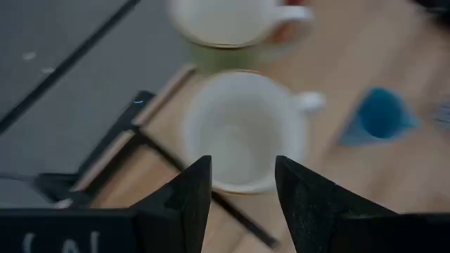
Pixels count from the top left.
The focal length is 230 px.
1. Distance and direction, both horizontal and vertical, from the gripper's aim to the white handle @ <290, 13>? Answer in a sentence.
In the plane normal to the approach direction, the tool must move to align with the white handle @ <290, 13> by 0.048 m right and 0.084 m up.
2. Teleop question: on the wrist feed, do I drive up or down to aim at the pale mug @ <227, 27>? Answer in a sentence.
Pointing the TCP at the pale mug @ <227, 27> means moving it in the image up.
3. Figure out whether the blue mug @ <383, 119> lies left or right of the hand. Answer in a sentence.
To reach the blue mug @ <383, 119>, the hand has to go right.
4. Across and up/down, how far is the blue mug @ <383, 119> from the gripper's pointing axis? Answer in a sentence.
In the tool frame, pointing the fingers straight at the blue mug @ <383, 119> calls for a shift of 0.255 m right and 0.061 m down.
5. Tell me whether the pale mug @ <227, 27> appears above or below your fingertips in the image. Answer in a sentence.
The pale mug @ <227, 27> appears above the fingertips in the image.
